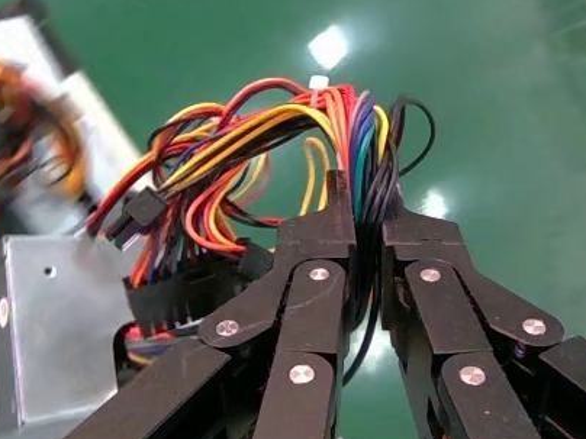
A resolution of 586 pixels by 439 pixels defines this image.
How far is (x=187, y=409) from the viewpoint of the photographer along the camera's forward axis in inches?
3.48

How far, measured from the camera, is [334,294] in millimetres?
109

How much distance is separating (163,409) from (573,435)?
5.9 centimetres

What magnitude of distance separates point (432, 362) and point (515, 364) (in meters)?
0.014

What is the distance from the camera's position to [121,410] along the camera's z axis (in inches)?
3.38

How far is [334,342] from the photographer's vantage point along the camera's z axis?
0.316 feet

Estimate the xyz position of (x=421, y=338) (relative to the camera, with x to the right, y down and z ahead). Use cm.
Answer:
(2.1, 1.9, 10.3)

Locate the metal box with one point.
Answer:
(15, 328)

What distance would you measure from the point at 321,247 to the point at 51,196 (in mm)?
333

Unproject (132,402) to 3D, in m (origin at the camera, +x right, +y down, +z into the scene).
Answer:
(-0.021, 0.024, 0.087)

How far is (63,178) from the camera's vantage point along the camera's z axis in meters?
0.405

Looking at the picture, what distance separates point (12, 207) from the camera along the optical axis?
400 millimetres

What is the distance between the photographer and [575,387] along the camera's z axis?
0.287 ft

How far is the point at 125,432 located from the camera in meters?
0.082
